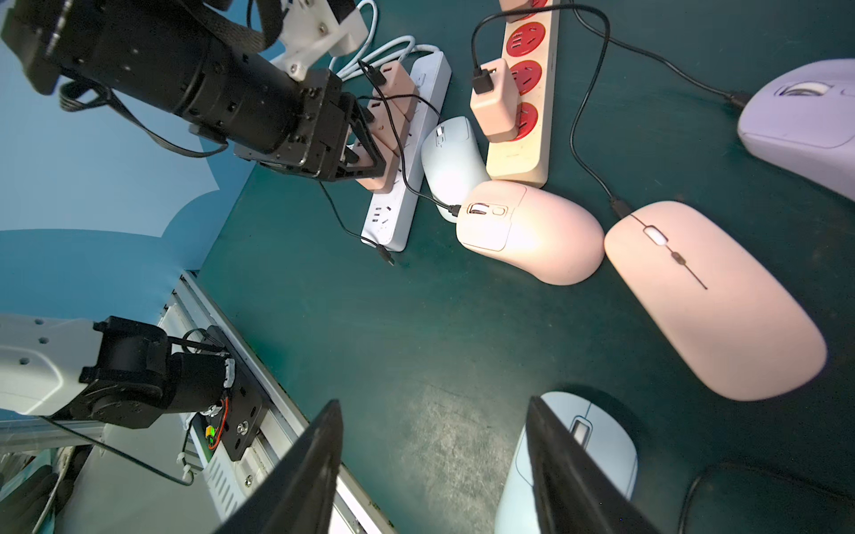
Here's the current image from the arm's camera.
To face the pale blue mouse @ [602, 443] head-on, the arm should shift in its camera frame down.
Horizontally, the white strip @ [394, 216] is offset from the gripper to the left.
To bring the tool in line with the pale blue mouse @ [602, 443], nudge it right.
